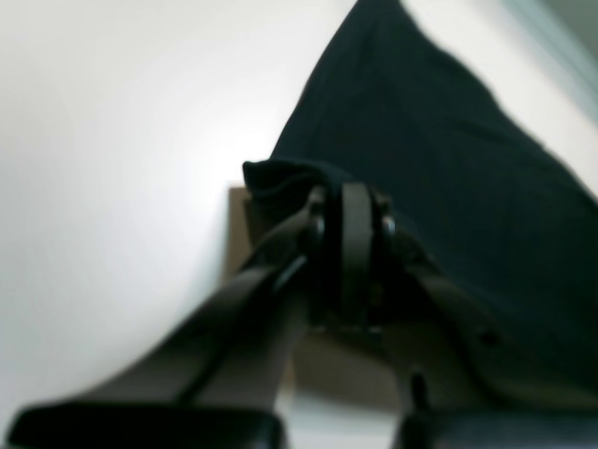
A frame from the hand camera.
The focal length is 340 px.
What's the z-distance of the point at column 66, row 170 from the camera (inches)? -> 7.8 inches.
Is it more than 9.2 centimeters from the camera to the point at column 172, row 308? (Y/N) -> Y.
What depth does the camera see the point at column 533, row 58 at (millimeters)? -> 398 millimeters.
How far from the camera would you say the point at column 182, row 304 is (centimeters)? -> 19.8 centimeters.
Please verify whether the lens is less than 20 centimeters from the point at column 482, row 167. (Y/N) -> N.
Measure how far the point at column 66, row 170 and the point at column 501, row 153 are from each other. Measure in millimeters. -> 353 millimeters.
